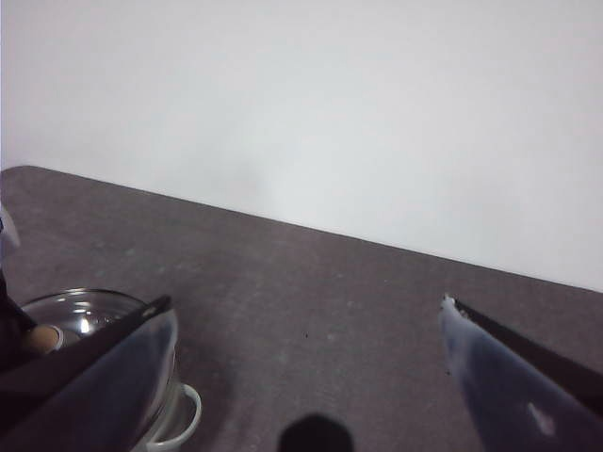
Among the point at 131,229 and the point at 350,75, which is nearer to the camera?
the point at 350,75

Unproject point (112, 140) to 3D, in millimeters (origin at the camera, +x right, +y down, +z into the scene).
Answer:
(-421, -181, 917)

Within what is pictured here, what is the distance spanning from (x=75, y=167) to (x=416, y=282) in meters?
0.799

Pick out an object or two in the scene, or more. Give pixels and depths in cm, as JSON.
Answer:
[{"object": "pot", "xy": [180, 414], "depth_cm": 45.3}]

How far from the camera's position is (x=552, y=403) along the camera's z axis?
0.081 meters

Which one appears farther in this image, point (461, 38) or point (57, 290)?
point (57, 290)

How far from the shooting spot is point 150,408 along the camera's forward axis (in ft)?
0.359

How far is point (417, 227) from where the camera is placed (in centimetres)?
85.9

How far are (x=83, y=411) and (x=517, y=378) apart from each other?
0.291 ft

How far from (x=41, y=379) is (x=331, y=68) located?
28.16 inches

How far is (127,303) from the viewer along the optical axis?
1.717 feet

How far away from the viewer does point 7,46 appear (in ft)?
2.773

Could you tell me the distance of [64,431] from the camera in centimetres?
7.7

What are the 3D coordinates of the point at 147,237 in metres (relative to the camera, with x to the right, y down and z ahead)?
(-0.319, 0.026, 0.840)

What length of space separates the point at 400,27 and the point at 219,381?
59.8 cm

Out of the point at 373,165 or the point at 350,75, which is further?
the point at 373,165

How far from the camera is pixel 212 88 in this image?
2.615ft

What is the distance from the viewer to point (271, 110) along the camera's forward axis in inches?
31.24
